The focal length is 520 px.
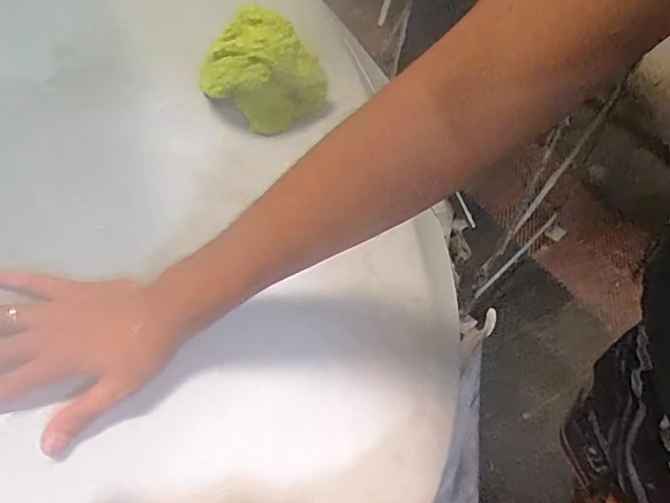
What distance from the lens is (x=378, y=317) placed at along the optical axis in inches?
19.97

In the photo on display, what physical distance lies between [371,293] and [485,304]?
112.6 cm

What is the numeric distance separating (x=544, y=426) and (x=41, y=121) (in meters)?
1.244

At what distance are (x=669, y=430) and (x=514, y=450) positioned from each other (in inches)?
34.14

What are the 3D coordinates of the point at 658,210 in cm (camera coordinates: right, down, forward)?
(95.8, -11.5, 156.2)

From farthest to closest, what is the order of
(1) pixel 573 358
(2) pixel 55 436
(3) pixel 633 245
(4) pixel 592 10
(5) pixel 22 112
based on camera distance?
(3) pixel 633 245
(1) pixel 573 358
(5) pixel 22 112
(2) pixel 55 436
(4) pixel 592 10

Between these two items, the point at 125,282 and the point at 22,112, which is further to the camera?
the point at 22,112

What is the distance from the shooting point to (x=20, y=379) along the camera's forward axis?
0.371 metres

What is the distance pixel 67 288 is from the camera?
0.403 meters

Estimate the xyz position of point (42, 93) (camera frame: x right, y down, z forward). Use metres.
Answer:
(-0.291, -0.154, 0.536)

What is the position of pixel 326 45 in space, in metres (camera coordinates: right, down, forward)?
(-0.016, -0.369, 0.989)

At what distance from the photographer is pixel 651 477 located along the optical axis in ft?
1.544

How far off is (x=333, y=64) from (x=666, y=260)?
2.389 ft

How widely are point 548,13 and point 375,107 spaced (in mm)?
102

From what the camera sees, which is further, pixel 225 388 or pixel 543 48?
pixel 225 388

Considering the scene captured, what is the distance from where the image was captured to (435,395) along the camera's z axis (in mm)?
492

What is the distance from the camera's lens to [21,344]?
1.240 feet

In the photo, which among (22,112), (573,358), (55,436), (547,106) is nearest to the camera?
(547,106)

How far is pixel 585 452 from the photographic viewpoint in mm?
659

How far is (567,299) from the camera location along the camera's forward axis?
1514 millimetres

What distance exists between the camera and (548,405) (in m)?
1.315

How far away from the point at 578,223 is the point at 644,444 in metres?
1.237

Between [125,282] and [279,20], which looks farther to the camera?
[279,20]
